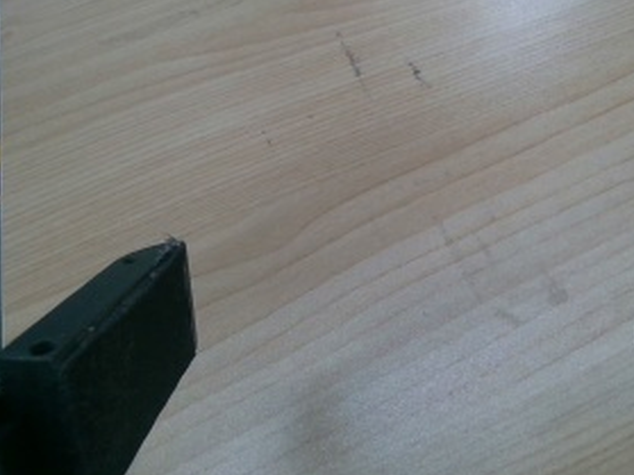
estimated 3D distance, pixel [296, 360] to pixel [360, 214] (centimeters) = 5
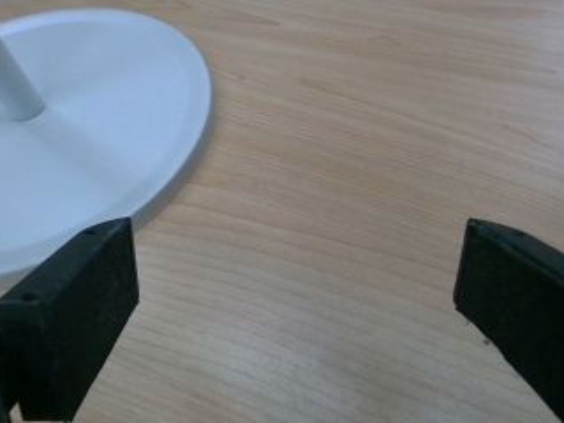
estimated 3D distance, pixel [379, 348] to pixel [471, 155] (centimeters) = 11
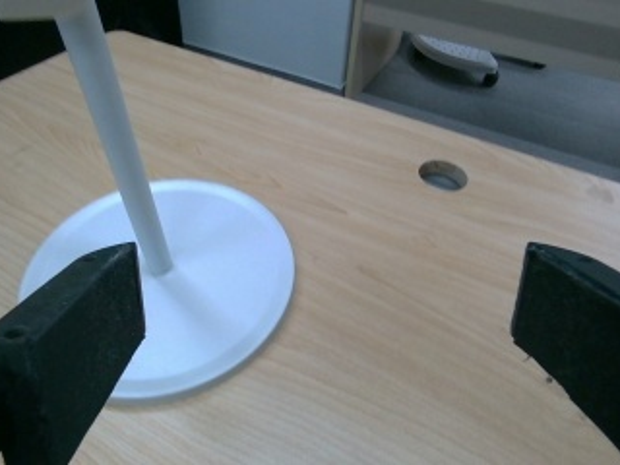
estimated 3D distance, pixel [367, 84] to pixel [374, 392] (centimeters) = 165
